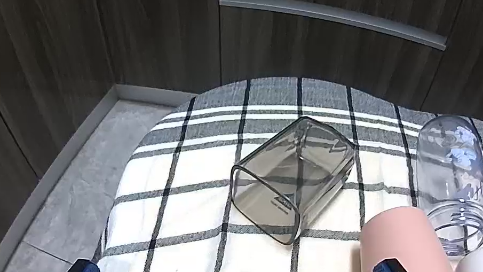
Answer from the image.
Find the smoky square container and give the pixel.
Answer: (294, 180)
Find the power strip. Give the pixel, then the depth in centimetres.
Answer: This image doesn't seem to have a power strip in it.
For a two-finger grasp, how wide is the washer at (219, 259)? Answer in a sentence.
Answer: I can't find the washer in this picture.
